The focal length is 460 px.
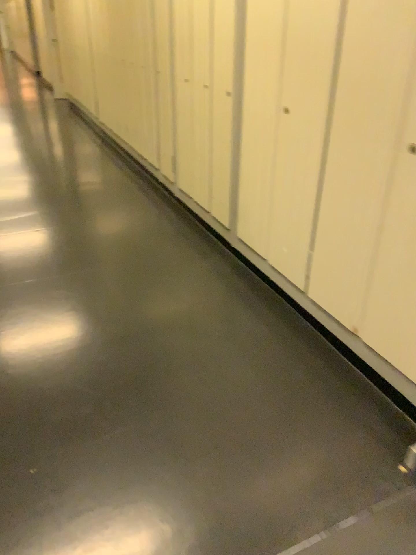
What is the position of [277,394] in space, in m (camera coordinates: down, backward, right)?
(0.50, -1.87, 0.29)

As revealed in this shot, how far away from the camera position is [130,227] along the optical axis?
333 centimetres

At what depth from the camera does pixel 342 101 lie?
1683mm

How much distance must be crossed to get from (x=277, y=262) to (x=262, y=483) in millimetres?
1127

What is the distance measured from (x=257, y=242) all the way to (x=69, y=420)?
131cm

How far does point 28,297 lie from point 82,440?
42.9 inches

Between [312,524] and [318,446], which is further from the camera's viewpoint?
[318,446]

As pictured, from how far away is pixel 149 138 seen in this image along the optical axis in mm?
3906

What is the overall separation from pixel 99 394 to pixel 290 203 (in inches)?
46.6

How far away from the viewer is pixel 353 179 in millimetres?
1710

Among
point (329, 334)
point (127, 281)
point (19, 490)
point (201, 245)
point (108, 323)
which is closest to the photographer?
point (19, 490)

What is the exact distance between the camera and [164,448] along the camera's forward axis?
5.34ft

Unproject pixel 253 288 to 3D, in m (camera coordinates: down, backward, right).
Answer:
(0.09, -2.58, 0.26)

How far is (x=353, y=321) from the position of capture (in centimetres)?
188

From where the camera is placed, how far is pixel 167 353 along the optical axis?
2094 mm

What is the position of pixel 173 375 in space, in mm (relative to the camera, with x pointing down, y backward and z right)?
(442, -1964, -144)

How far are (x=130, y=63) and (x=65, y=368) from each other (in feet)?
9.77

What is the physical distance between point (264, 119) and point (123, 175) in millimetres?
2427

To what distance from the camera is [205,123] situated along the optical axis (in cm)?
281

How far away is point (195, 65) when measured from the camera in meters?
2.79

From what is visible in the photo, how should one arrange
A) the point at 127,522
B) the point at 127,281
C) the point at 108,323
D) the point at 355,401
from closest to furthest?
1. the point at 127,522
2. the point at 355,401
3. the point at 108,323
4. the point at 127,281

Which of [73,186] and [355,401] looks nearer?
[355,401]
